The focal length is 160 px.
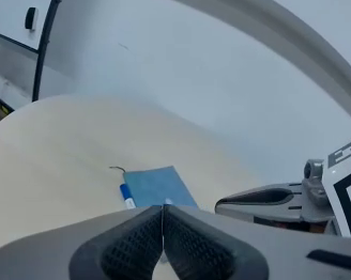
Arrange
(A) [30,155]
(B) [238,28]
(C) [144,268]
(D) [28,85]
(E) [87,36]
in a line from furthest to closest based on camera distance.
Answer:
(D) [28,85] → (E) [87,36] → (B) [238,28] → (A) [30,155] → (C) [144,268]

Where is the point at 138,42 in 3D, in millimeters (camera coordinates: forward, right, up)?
(860, -218, 594)

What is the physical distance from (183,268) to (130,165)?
36.5 centimetres

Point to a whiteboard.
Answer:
(30, 4)

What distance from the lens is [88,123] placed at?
50.1 centimetres

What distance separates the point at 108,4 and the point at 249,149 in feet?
4.341

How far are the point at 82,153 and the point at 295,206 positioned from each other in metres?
0.436

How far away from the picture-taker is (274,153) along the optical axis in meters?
1.033

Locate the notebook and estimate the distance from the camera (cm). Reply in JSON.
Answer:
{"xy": [160, 186], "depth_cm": 40.5}

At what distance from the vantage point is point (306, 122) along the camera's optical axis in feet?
3.041

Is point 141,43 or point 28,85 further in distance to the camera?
point 28,85

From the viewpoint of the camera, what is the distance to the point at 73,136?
41.5 cm

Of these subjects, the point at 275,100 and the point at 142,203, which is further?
the point at 275,100

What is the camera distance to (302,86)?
0.844m

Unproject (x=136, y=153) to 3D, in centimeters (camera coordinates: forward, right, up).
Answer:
(48.9, -12.0, -4.2)

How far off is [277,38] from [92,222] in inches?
44.54

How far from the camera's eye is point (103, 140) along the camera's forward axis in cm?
46.6

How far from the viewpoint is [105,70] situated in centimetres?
94.8

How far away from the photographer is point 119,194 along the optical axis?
0.337 m
